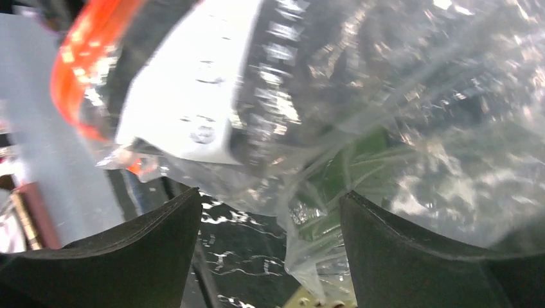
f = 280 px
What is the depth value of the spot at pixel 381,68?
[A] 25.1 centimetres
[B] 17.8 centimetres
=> B
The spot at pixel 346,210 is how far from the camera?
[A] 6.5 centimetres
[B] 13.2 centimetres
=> B
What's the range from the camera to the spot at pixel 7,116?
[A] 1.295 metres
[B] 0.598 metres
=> B
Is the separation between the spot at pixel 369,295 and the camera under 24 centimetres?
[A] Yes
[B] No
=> A
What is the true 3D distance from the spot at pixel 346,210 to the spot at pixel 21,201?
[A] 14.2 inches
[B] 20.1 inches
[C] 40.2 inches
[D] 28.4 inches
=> D
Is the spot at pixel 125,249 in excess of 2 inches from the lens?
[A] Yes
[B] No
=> A
